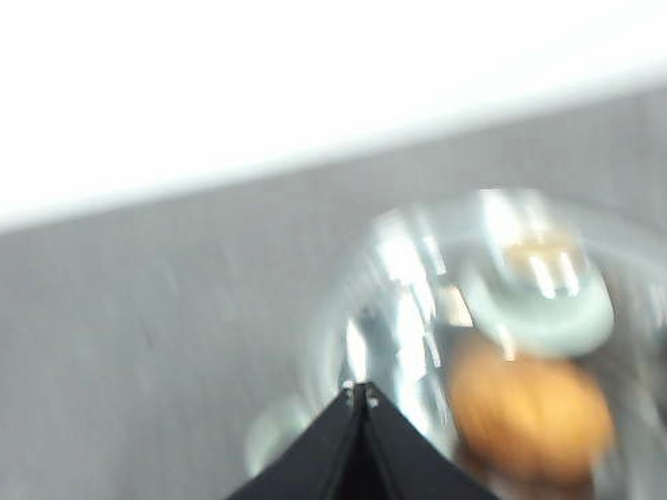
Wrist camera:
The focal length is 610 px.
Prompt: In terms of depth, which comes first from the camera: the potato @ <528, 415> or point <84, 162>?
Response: The potato @ <528, 415>

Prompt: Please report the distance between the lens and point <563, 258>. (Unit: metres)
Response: 0.276 metres

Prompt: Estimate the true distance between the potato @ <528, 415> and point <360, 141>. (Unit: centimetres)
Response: 52.6 centimetres

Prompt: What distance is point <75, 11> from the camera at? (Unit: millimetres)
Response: 651 millimetres

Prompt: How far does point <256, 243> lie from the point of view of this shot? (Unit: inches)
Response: 25.9 inches

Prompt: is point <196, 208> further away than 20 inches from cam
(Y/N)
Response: Y

